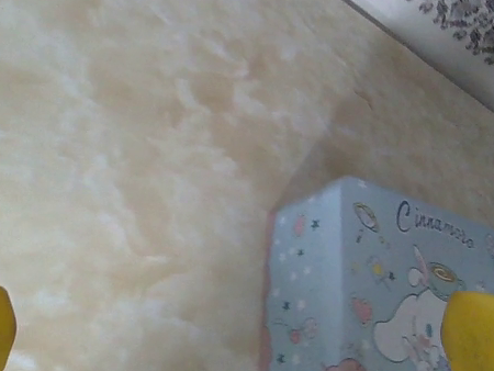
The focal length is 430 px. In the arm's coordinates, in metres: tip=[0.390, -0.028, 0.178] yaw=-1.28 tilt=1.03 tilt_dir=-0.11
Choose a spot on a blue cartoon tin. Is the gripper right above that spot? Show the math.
Blue cartoon tin: at (367, 265)
Where the gripper would land: (53, 340)
Gap right in the image ≈ 0.149 m
Gap up in the image ≈ 0.042 m
Image right, in the arm's axes = (cos(yaw), sin(yaw)) = (cos(-1.28), sin(-1.28)) = (0.287, -0.958)
Image up, in the arm's axes = (-sin(yaw), cos(yaw)) = (0.958, 0.287)
Move = gap right × image right + gap up × image up = 0.149 × (0.287, -0.958) + 0.042 × (0.958, 0.287) = (0.083, -0.131) m
Goal = tip + move = (0.390, -0.028) + (0.083, -0.131) = (0.473, -0.159) m
Distance to move = √(0.083² + (-0.131)²) = 0.155 m
Lined up (within 0.02 m)? 0.155 ≥ 0.02, so no
